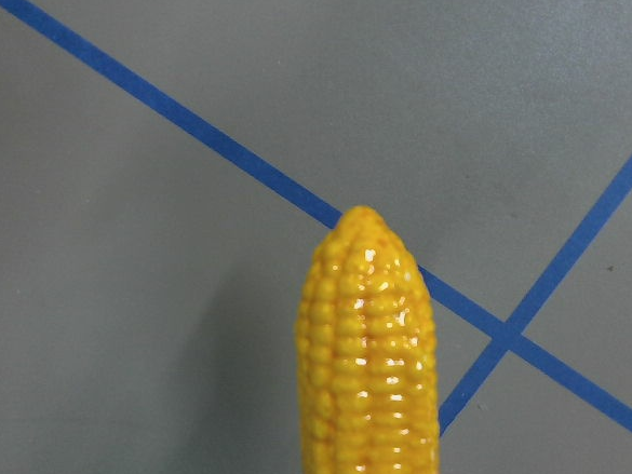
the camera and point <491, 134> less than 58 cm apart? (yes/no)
yes
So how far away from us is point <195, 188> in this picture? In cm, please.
25.5
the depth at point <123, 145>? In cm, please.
25.5
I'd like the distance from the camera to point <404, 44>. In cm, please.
24.0
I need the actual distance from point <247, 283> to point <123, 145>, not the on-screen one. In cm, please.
9.5
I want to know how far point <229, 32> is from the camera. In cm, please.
24.5
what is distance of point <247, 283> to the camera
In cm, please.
25.9
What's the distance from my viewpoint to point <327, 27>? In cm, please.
24.1
